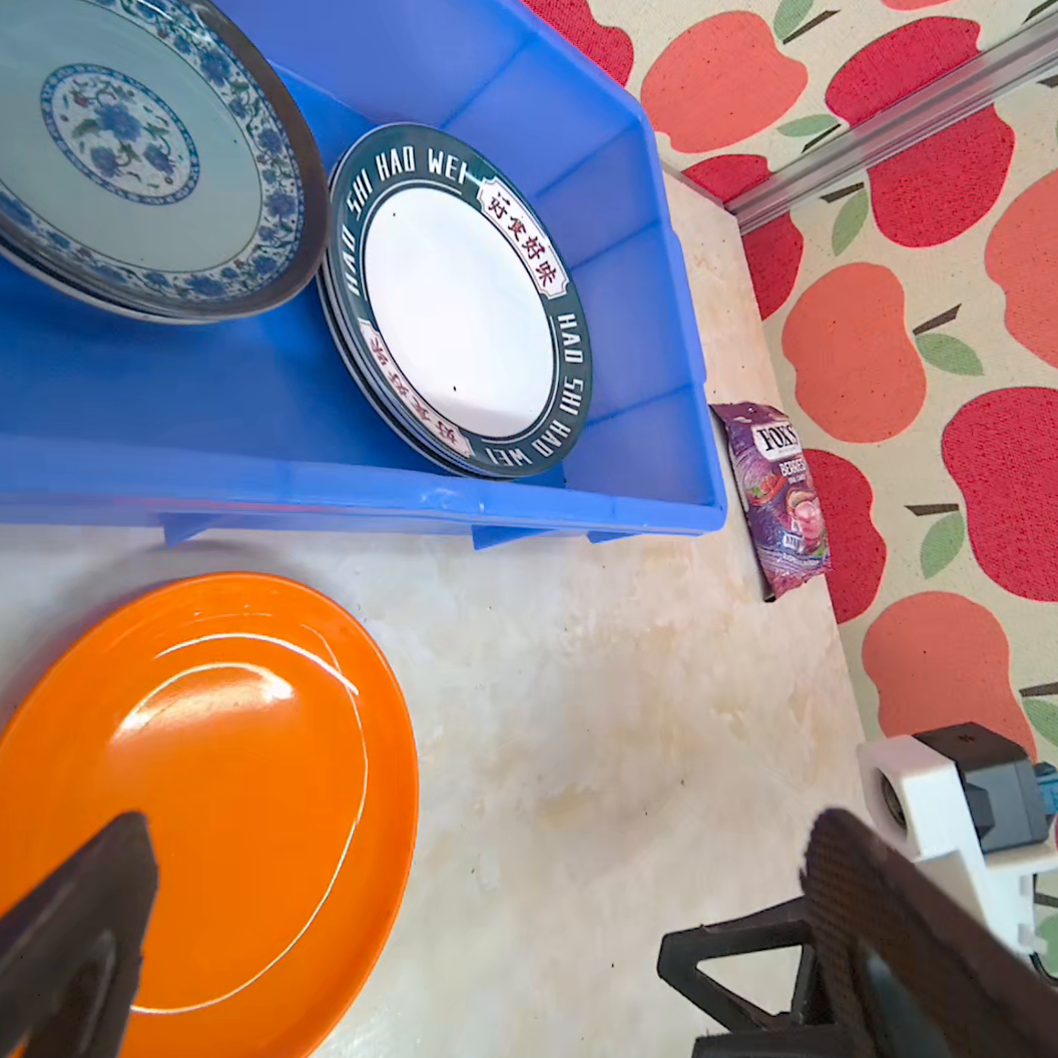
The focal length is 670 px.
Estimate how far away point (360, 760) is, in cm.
27.1
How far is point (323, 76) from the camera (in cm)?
33.9
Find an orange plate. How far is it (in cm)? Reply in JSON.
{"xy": [220, 713], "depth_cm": 24.0}
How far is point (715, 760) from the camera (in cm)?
46.5
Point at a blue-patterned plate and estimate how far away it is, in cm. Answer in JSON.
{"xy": [87, 108], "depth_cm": 23.8}
